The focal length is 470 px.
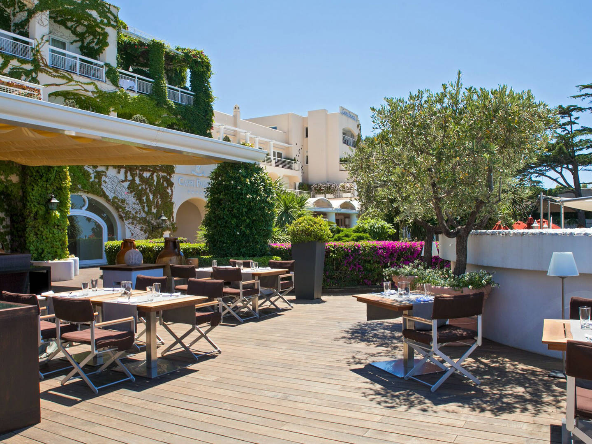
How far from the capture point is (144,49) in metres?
22.4

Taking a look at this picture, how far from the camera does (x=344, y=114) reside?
36871 millimetres

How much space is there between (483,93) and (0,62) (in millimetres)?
16261

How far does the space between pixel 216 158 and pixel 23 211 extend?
19.9ft

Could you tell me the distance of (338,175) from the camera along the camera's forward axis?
35903mm

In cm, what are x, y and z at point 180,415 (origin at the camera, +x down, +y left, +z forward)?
(152, 91, 372)

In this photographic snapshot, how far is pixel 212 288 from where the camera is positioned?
5.68 metres

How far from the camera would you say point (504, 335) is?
5.88 meters

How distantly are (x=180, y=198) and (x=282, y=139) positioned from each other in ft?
48.9

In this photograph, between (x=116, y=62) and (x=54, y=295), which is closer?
(x=54, y=295)

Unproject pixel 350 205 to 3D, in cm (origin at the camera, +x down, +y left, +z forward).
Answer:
(-97, -324, 2836)

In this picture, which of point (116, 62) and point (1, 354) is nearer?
point (1, 354)

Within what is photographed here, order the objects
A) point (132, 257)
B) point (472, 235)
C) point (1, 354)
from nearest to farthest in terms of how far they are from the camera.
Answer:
1. point (1, 354)
2. point (472, 235)
3. point (132, 257)

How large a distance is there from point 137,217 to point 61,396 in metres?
16.3

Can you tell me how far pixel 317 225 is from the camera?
31.2 feet

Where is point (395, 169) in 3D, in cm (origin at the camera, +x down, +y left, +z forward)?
(-71, -133, 633)

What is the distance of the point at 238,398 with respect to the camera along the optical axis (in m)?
4.08

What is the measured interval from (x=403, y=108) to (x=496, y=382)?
3.61m

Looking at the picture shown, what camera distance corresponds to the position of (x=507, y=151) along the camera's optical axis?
228 inches

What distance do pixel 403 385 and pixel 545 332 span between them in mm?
1478

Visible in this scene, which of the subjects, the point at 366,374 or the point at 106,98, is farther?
the point at 106,98

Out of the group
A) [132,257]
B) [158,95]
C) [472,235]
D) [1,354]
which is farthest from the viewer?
[158,95]

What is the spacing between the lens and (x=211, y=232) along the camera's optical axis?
11627 millimetres
